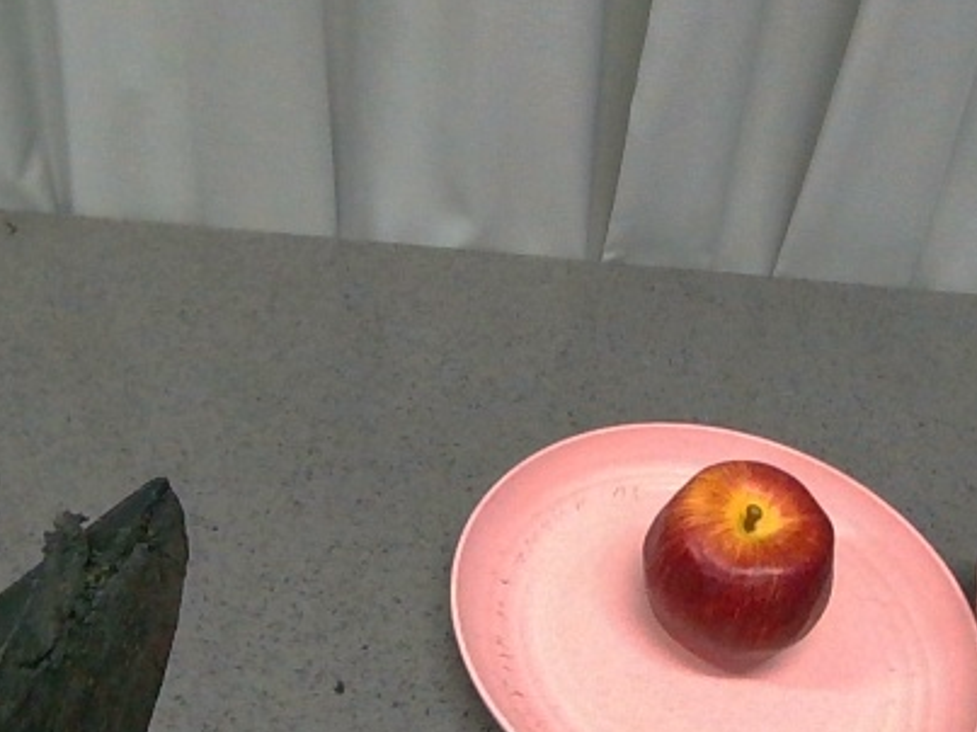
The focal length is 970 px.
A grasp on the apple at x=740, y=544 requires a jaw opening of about 8 centimeters.
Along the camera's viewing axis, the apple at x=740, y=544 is 39 centimeters out.
